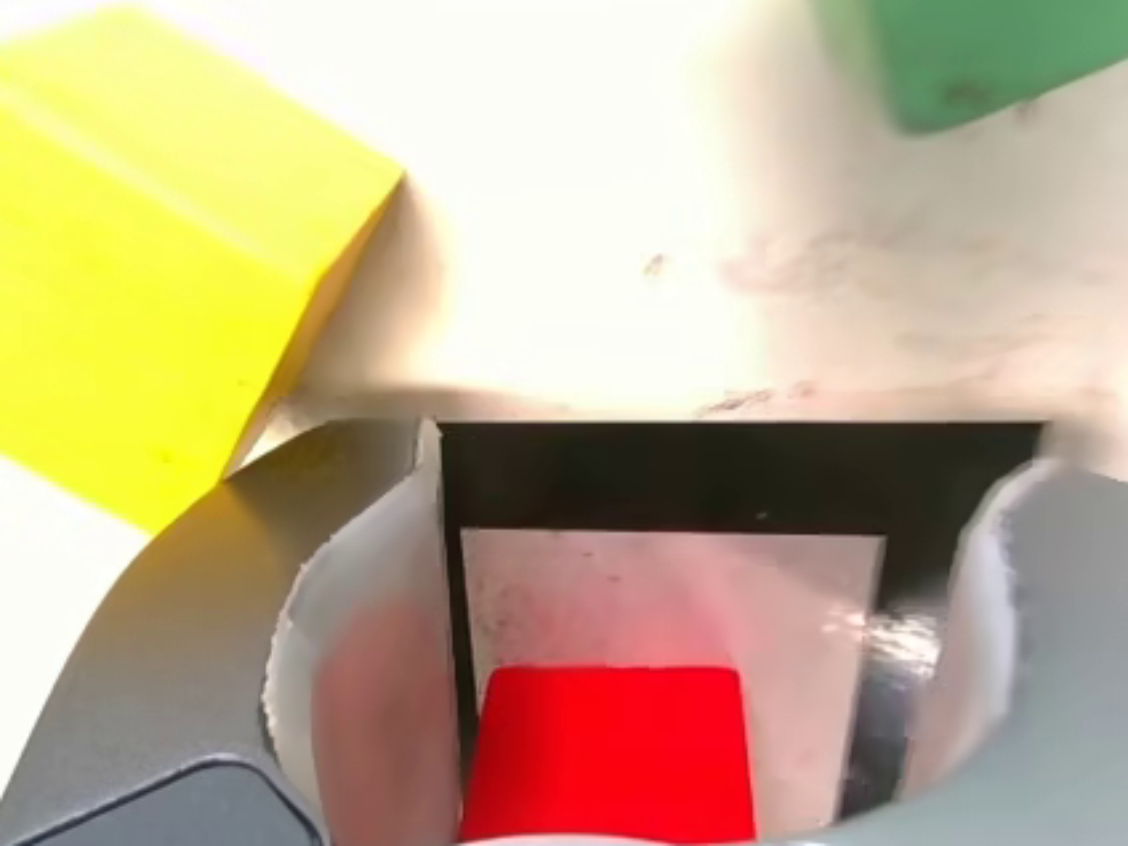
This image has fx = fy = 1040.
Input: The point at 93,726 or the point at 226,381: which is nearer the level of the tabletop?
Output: The point at 226,381.
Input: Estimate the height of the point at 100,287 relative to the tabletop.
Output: 4.0 centimeters.
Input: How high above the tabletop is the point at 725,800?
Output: 2.7 centimeters.
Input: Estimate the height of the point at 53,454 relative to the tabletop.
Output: 4.0 centimeters.
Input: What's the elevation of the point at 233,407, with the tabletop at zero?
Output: 4.1 centimeters.
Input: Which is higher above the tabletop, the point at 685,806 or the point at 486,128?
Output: The point at 685,806.
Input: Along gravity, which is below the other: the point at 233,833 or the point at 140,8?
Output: The point at 140,8.
